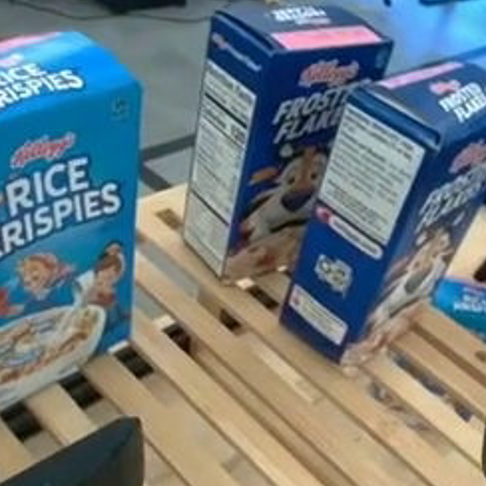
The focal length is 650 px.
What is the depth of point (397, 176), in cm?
23.1
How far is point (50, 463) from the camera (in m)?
0.087
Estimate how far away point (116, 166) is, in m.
0.218
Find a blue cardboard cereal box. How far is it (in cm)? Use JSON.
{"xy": [431, 124], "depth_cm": 22.0}
